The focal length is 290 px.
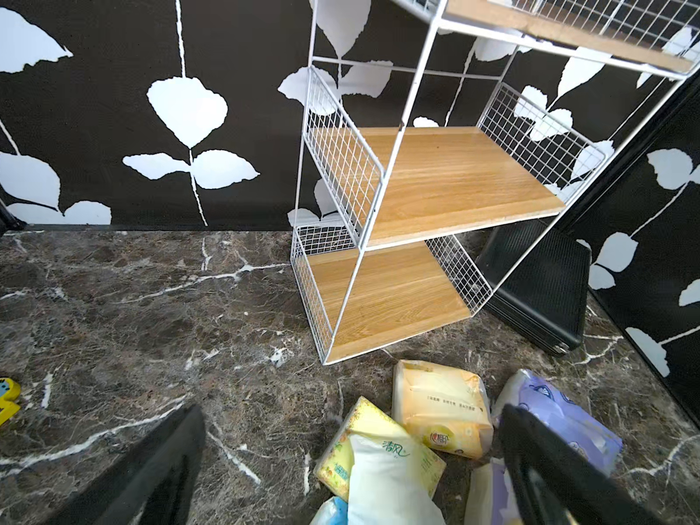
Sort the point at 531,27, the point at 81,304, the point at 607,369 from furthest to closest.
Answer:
the point at 607,369 > the point at 81,304 > the point at 531,27

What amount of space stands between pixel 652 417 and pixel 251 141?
81.8 cm

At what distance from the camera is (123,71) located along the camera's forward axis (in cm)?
37.7

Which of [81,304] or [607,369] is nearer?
[81,304]

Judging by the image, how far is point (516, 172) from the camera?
404 millimetres

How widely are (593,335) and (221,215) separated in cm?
78.3

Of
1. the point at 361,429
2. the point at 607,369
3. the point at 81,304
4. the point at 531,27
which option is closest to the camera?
the point at 531,27

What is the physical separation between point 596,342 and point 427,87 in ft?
1.878

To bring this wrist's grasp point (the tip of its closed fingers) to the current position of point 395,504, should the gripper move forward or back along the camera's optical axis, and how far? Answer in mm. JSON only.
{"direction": "forward", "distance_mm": 216}

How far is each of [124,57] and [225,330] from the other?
357 millimetres

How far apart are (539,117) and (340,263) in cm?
46.6

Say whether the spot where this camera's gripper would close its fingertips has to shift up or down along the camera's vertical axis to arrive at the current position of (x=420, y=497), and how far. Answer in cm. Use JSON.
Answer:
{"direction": "down", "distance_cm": 18.8}

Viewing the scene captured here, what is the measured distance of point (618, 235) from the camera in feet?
2.277

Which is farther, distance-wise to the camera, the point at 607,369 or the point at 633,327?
the point at 633,327

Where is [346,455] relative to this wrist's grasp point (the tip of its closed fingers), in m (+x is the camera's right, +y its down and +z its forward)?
(-0.006, 0.151, 0.234)

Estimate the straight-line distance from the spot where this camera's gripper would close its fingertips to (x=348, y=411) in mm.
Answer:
348

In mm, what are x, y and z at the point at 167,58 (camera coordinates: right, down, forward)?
(-234, -246, 377)

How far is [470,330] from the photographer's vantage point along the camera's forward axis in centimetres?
53.9

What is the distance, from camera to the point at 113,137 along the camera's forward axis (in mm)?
434

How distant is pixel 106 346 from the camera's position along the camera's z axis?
0.401 m

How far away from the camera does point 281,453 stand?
0.369 meters

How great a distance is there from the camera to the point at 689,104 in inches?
22.19

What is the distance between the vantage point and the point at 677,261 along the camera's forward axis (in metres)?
0.595

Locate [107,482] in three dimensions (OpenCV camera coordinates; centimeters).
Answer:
(-5.4, 4.6, 6.8)

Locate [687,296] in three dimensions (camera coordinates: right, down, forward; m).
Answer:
(0.688, 0.064, 0.584)

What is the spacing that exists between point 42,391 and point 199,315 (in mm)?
178
